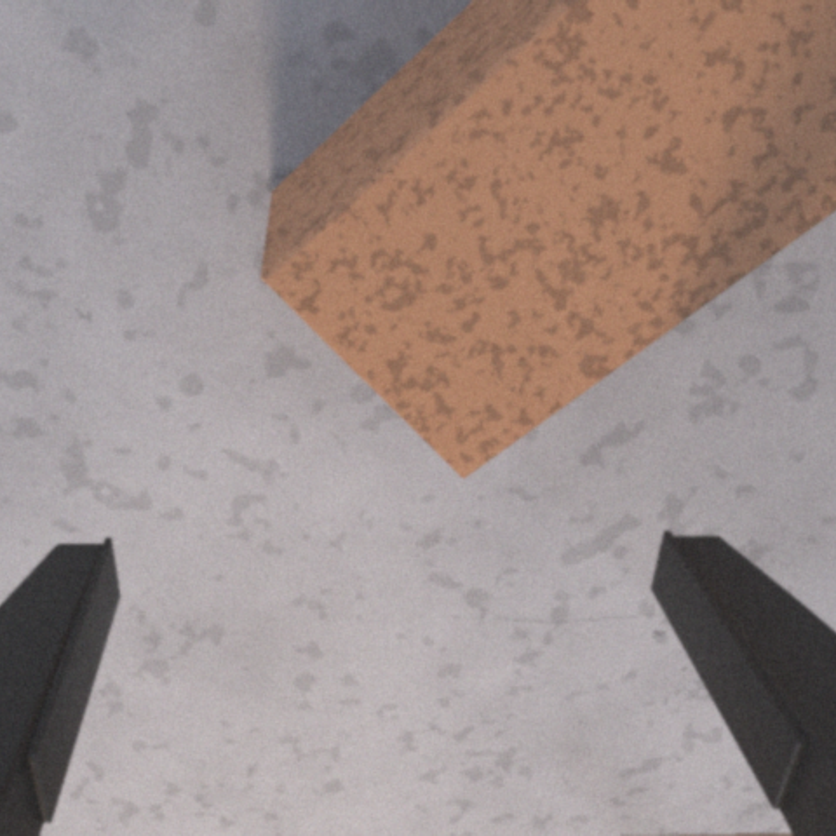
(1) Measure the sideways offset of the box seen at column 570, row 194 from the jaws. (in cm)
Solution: right: 2.4
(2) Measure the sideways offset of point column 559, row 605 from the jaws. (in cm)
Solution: right: 5.1
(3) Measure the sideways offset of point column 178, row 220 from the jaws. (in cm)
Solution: left: 3.5
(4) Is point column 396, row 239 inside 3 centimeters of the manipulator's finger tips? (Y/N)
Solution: N.
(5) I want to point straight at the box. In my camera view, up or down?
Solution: up
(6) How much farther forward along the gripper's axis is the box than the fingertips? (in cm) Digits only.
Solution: 1.7
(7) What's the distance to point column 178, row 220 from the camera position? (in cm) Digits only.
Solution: 15.7
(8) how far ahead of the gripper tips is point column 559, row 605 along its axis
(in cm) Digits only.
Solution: 6.8
